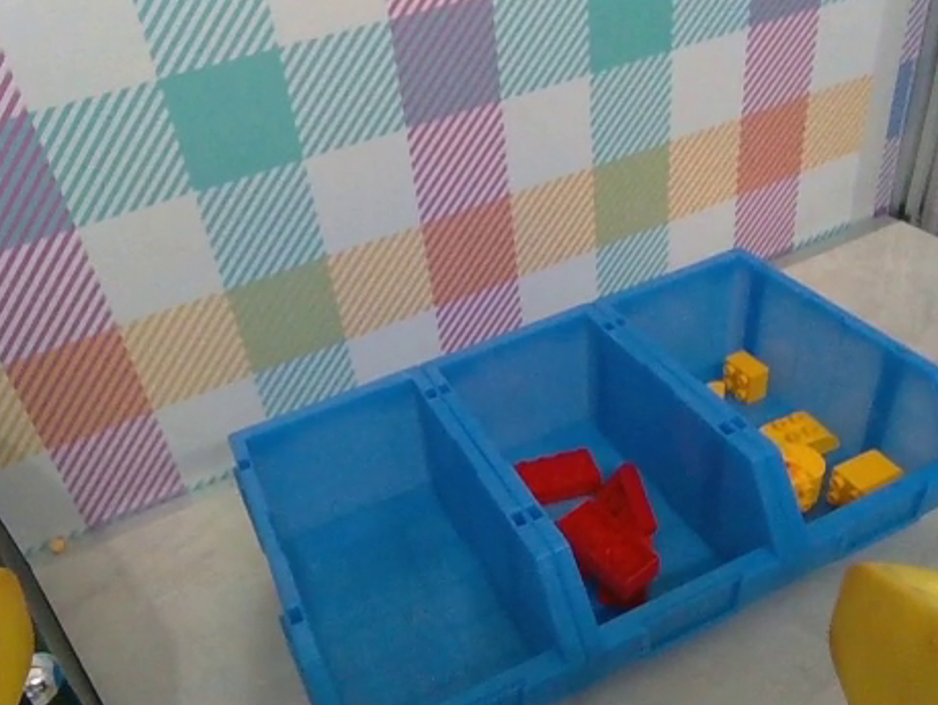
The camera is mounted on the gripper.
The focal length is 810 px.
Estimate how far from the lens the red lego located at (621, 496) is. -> 601 millimeters
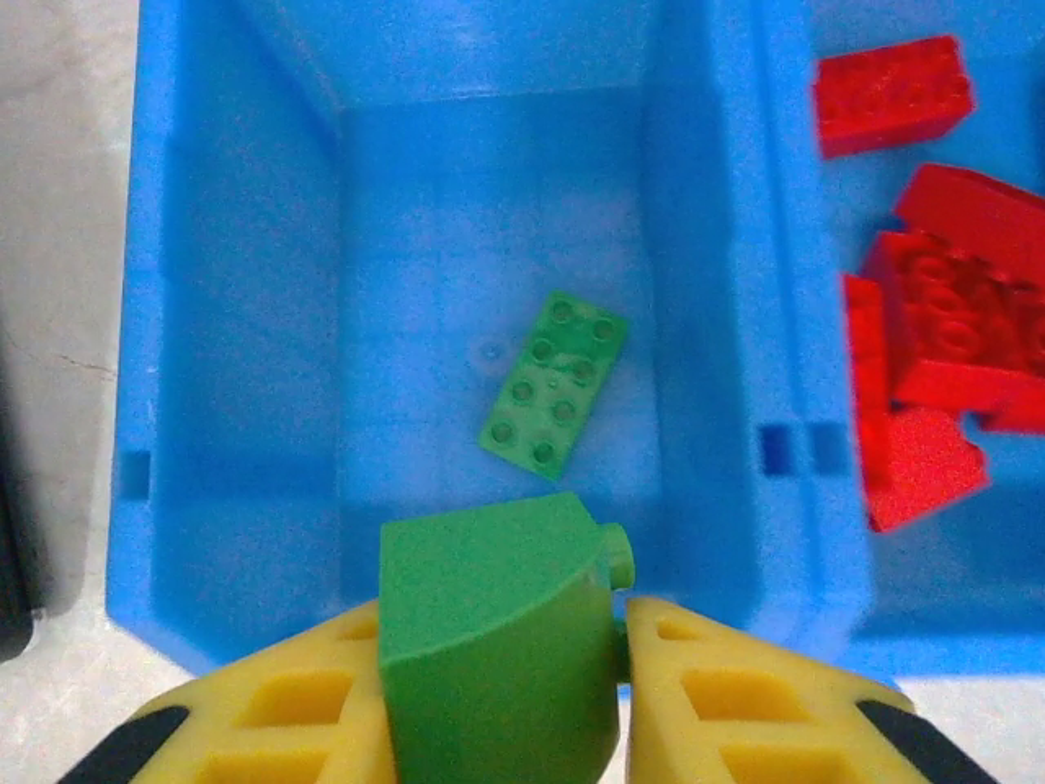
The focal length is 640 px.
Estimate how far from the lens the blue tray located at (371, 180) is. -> 266 millimeters
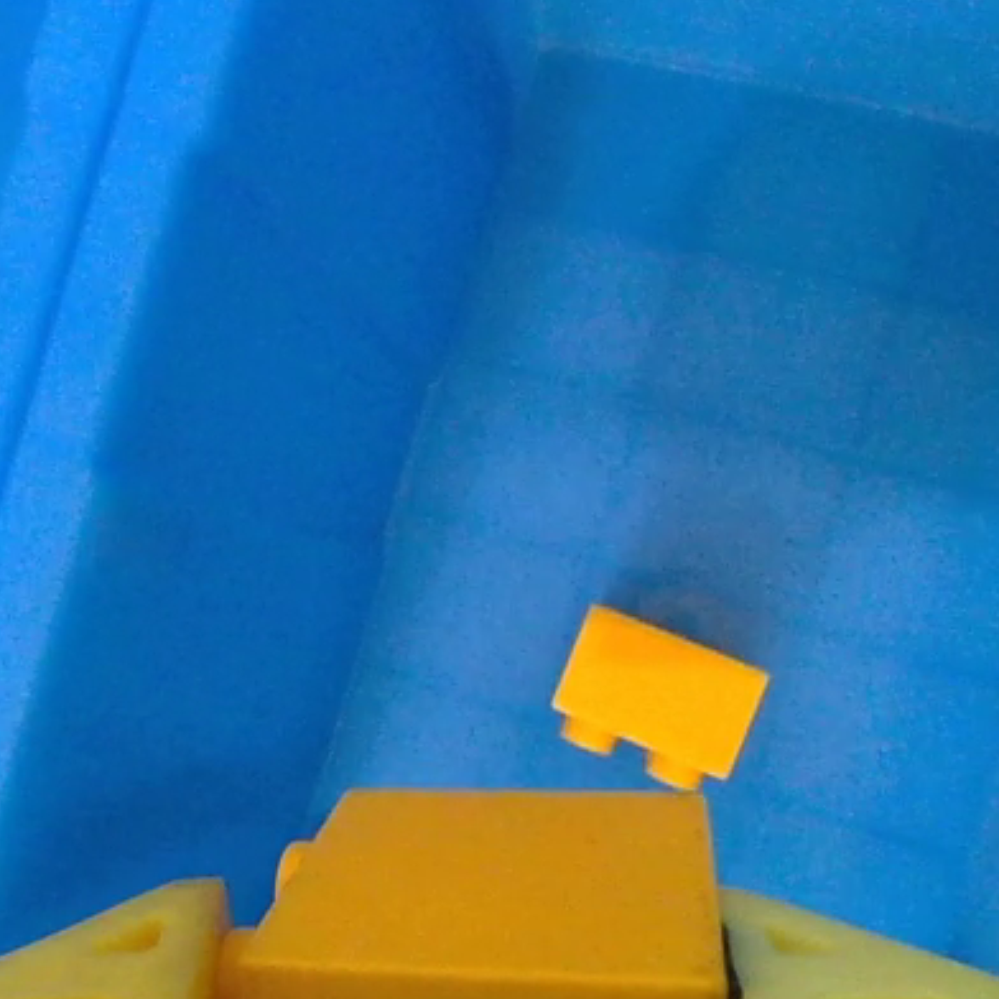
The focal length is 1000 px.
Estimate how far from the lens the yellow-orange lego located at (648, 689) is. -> 166 millimeters
